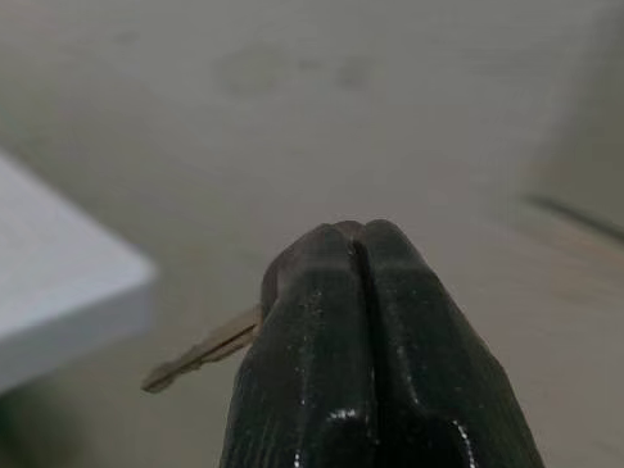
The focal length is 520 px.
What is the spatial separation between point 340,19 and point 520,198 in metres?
0.174

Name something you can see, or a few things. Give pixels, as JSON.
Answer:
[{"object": "small metal key", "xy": [198, 354]}]

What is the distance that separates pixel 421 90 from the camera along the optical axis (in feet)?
1.087

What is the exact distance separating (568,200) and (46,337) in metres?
0.311

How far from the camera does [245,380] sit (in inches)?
2.47

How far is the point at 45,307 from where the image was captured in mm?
305

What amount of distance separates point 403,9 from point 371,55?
3.6 centimetres

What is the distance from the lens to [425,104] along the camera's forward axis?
331 mm

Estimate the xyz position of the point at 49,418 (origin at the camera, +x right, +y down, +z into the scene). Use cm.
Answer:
(-44.3, 31.1, 86.8)

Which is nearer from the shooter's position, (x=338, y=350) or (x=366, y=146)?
(x=338, y=350)

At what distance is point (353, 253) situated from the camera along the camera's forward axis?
8.3 cm

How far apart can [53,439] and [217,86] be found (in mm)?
732

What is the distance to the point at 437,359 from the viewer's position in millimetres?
62

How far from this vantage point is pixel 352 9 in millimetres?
351

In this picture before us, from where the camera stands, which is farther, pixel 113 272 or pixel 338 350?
pixel 113 272

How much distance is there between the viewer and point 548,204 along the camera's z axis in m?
0.296

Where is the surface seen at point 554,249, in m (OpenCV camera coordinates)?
(0.140, 0.009, 0.299)

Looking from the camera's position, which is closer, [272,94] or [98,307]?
[98,307]
